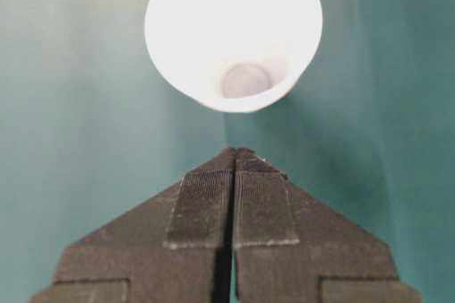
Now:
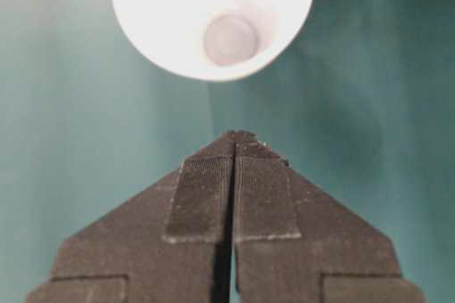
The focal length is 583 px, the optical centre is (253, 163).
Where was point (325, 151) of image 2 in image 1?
[331, 182]
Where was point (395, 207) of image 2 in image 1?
[396, 234]
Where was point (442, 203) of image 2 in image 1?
[440, 231]
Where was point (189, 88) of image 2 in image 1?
[208, 125]
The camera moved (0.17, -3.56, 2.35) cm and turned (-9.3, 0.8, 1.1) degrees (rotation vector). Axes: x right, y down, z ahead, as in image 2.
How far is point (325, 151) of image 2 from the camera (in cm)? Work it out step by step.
In image 1: (331, 182)
Lens distortion: small
Corrected for the turn = (331, 182) rotated by (9.3, -0.8, -1.1) degrees = (323, 86)
Parallax in y = 86 − 151 = -65 px
Pixels from centre = 86 − 163 = -77 px
Depth = (focal length × move down − pixels from centre × move ahead) ÷ parallax = (583 × (-3.56) − (-77) × 2.35) ÷ (-65) = (-2075.48 − (-180.95)) ÷ (-65) = -1894.53 ÷ (-65) = 29.1 cm
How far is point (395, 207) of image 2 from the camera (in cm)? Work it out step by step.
In image 1: (396, 234)
Lens distortion: small
Corrected for the turn = (396, 234) rotated by (9.3, -0.8, -1.1) degrees = (387, 136)
Parallax in y = 136 − 207 = -71 px
Pixels from centre = 136 − 163 = -27 px
Depth = (focal length × move down − pixels from centre × move ahead) ÷ parallax = (583 × (-3.56) − (-27) × 2.35) ÷ (-71) = (-2075.48 − (-63.45)) ÷ (-71) = -2012.03 ÷ (-71) = 28.3 cm
